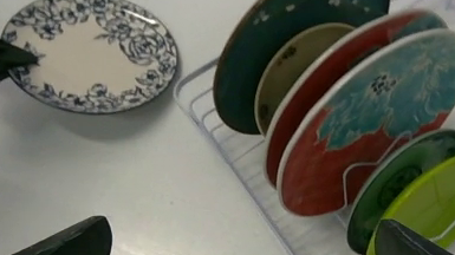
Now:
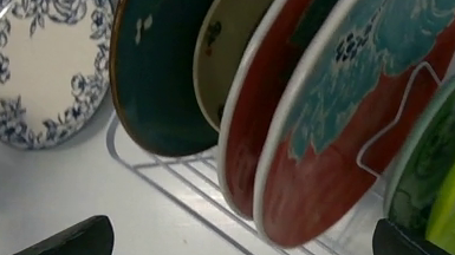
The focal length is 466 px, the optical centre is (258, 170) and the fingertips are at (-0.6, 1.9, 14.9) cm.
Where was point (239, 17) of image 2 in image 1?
[307, 51]
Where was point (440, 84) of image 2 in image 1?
[411, 143]
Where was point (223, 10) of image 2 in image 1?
[301, 42]
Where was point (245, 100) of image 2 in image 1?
[307, 84]
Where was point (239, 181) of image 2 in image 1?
[277, 140]
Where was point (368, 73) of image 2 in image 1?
[377, 116]
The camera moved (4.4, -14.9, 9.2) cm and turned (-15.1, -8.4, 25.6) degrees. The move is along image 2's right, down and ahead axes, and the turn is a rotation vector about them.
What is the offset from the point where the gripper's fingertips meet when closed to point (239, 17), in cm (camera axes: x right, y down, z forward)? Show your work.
Same point in image 1: (307, 51)
Lens distortion: small
Without the rotation = (307, 51) rotated by (15.1, 8.4, -25.6) degrees = (291, -120)
Disparity in y = -120 - 17 = -137 px
Pixels from centre = -120 - 170 = -290 px
Depth = (focal length * move down - pixels from centre * move ahead) / disparity = (466 * (-14.9) - (-290) * 9.2) / (-137) = (-6943.4 - (-2668)) / (-137) = -4275.4 / (-137) = 31.2 cm
Right of the camera = (x - centre x) * depth / focal length = (239 - 258) * 31.2 / 466 = -1.3 cm
Down from the camera = (y - centre y) * depth / focal length = (17 - 170) * 31.2 / 466 = -10.2 cm
Offset = (right, down, depth) - fingertips = (-1.3, -10.2, 31.2) - (-0.6, 1.9, 14.9) = (-0.7, -12.1, 16.3) cm
Between the fingers? no
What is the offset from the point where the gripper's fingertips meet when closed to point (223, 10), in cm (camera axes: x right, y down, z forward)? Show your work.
Same point in image 1: (301, 42)
Lens distortion: small
Without the rotation = (301, 42) rotated by (15.1, 8.4, -25.6) degrees = (281, -127)
Disparity in y = -127 - 10 = -137 px
Pixels from centre = -127 - 170 = -297 px
Depth = (focal length * move down - pixels from centre * move ahead) / disparity = (466 * (-14.9) - (-297) * 9.2) / (-137) = (-6943.4 - (-2732.4)) / (-137) = -4211 / (-137) = 30.7 cm
Right of the camera = (x - centre x) * depth / focal length = (223 - 258) * 30.7 / 466 = -2.3 cm
Down from the camera = (y - centre y) * depth / focal length = (10 - 170) * 30.7 / 466 = -10.5 cm
Offset = (right, down, depth) - fingertips = (-2.3, -10.5, 30.7) - (-0.6, 1.9, 14.9) = (-1.7, -12.4, 15.8) cm
Between the fingers? no
